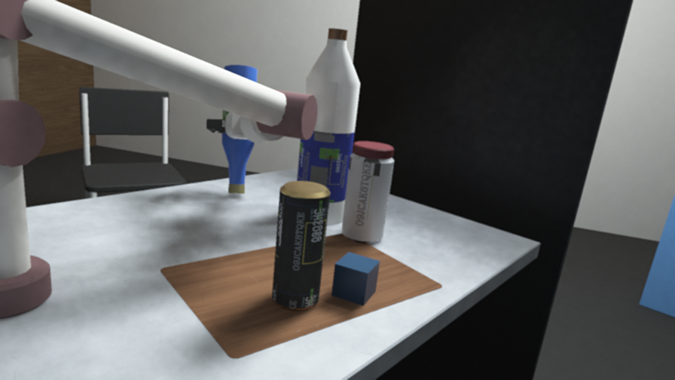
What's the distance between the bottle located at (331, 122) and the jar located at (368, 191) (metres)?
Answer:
Around 0.126 m.
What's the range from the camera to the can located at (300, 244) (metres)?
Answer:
Around 0.471 m.
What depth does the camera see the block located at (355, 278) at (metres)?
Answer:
Around 0.519 m.
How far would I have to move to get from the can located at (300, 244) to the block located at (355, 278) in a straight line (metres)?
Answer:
Around 0.088 m.
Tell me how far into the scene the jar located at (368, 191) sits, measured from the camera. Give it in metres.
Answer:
Around 0.673 m.
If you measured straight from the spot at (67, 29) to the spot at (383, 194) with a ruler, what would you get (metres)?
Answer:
Around 0.439 m.
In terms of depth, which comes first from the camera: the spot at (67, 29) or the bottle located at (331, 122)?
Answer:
The spot at (67, 29).
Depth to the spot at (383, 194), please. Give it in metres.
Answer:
Around 0.682 m.
